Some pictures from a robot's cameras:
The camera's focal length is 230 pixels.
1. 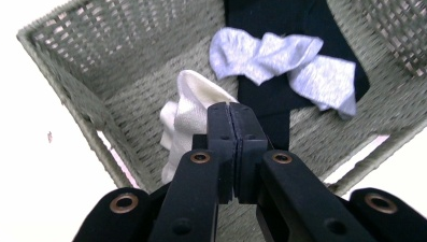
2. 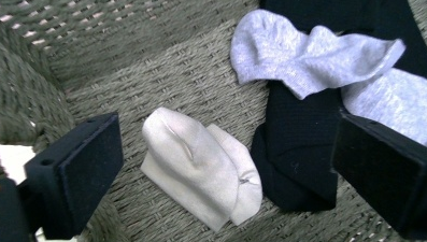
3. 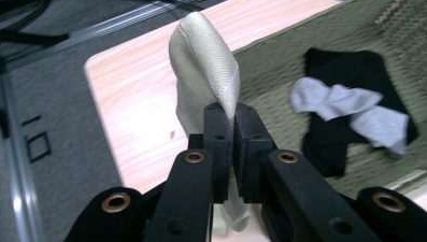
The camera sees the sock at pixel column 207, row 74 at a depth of 11.0 cm.
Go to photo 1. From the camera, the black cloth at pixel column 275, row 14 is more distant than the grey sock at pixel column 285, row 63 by 4.2 cm.
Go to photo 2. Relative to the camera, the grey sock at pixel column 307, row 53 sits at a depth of 19.5 cm.
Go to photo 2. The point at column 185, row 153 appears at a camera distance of 15.6 cm.
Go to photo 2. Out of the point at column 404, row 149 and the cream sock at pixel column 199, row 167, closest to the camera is the point at column 404, row 149.
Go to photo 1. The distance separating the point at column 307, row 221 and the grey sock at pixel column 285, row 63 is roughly 25.4 cm.
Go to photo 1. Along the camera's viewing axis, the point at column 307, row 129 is 31.0 cm out.
